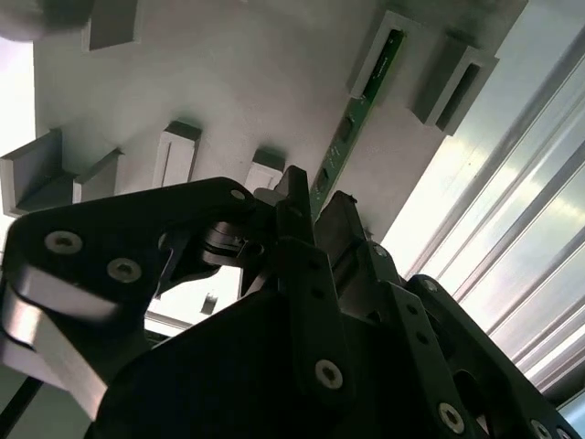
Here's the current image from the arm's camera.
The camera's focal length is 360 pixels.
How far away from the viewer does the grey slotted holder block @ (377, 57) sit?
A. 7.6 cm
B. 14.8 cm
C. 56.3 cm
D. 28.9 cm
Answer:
B
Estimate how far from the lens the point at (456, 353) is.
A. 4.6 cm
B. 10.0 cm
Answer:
B
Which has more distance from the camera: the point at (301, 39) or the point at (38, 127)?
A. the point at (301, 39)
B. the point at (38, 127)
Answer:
B
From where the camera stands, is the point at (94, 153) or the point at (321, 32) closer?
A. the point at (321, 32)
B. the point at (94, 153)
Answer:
A
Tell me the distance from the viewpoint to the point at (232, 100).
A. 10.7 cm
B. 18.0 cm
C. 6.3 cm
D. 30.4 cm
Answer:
B
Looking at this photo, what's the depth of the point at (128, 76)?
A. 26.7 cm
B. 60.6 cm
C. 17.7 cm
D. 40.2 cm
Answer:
C
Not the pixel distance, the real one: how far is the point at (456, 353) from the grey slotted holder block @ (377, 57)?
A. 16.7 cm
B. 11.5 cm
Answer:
B
